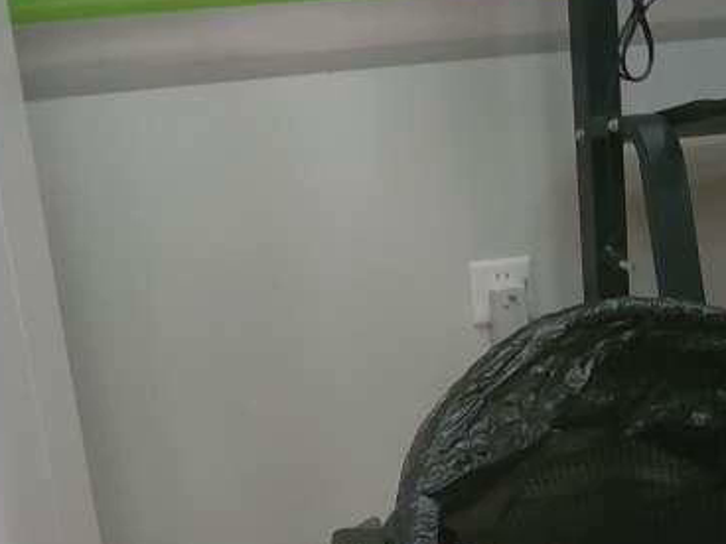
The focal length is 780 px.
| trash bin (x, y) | (709,472) |
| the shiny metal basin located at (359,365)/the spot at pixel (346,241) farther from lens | Not in frame. |
